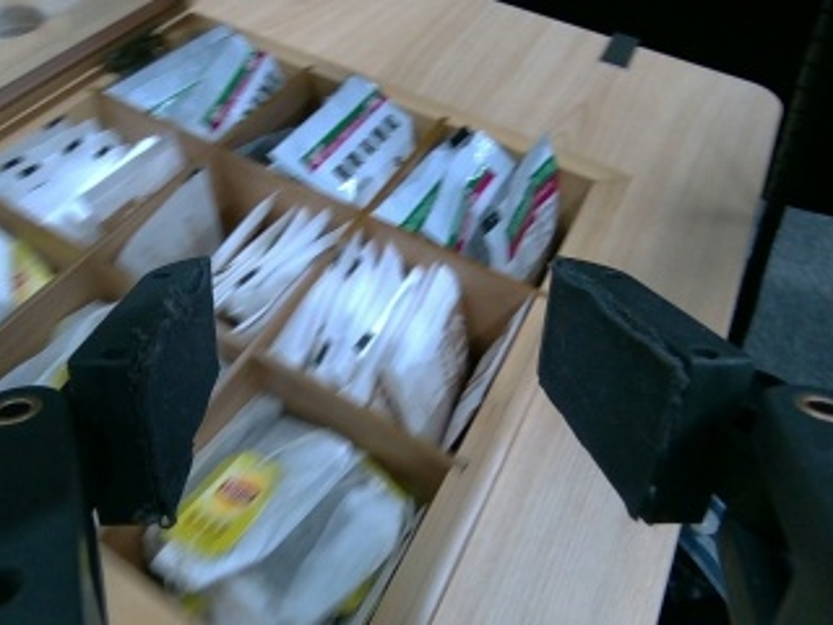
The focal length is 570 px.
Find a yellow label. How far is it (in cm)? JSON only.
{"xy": [219, 511], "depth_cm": 15.4}
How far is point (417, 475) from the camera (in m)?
0.162
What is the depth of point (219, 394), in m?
0.168
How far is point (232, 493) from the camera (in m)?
0.159
